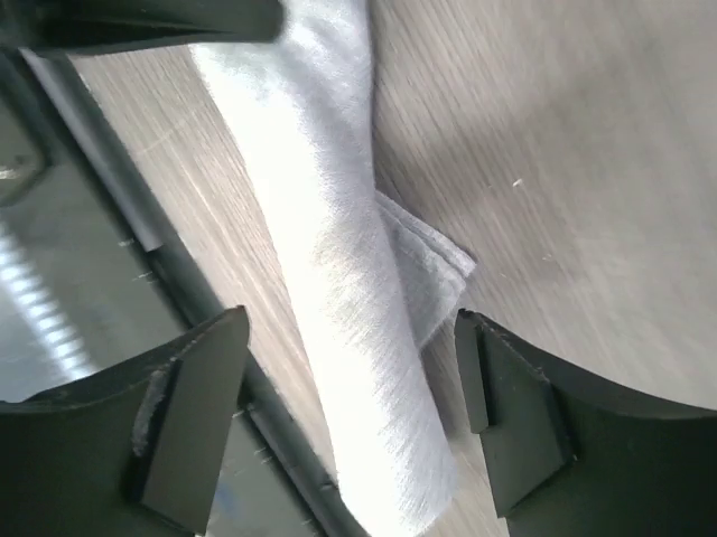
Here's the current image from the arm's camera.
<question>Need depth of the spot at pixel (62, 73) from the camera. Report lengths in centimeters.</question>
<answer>approximately 24.3 centimeters</answer>
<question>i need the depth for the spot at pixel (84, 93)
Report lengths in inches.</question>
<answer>approximately 9.5 inches</answer>
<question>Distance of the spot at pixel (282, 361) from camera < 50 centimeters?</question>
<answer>yes</answer>
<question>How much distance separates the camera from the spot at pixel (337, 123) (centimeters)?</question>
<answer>approximately 18.0 centimeters</answer>
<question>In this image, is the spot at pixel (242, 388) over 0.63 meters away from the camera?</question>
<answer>no</answer>
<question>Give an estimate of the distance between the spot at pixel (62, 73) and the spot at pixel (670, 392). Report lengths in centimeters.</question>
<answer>approximately 34.0 centimeters</answer>
